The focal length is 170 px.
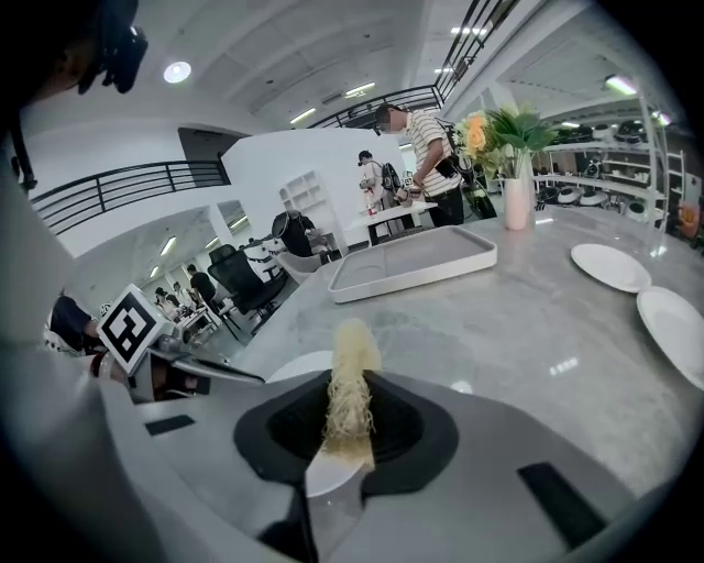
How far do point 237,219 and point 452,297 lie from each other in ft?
15.816

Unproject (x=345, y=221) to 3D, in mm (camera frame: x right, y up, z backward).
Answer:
(-102, 1351, -3265)

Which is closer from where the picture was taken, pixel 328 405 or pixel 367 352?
pixel 328 405

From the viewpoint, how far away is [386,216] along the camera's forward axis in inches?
46.08

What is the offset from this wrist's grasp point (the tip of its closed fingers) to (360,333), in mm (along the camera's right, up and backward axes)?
(14, 19, -14)

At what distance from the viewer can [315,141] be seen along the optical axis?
2632 millimetres

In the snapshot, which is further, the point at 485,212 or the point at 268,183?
the point at 268,183

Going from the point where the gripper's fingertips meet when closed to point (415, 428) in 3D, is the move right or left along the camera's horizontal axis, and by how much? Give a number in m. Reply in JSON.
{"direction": "right", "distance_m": 0.032}

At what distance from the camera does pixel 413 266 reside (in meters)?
0.305

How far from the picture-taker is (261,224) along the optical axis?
137.49 inches

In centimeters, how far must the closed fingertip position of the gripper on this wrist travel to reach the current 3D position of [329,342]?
12.5

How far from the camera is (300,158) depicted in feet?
9.213

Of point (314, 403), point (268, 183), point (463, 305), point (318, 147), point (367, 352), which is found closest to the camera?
point (314, 403)

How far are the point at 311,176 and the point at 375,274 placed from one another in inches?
138.79

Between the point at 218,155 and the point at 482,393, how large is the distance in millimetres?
5685

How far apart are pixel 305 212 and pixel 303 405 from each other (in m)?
3.718

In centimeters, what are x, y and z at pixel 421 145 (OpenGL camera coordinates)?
(50.9, 101.9, -92.5)

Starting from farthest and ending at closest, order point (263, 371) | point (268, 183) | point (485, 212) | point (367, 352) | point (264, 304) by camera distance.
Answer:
1. point (268, 183)
2. point (264, 304)
3. point (485, 212)
4. point (263, 371)
5. point (367, 352)

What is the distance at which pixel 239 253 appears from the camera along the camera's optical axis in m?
1.796

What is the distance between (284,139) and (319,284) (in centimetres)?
401.7

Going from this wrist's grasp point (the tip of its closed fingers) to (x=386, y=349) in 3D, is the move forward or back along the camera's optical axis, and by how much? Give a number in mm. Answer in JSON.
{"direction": "forward", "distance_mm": 76}

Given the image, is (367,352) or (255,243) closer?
(367,352)

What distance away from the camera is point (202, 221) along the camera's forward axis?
294.5 cm

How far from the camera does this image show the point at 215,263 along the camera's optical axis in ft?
5.047

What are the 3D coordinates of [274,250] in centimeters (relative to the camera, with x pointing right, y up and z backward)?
(-163.9, 80.2, -333.6)

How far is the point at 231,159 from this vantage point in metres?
2.927

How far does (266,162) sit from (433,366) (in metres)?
4.372
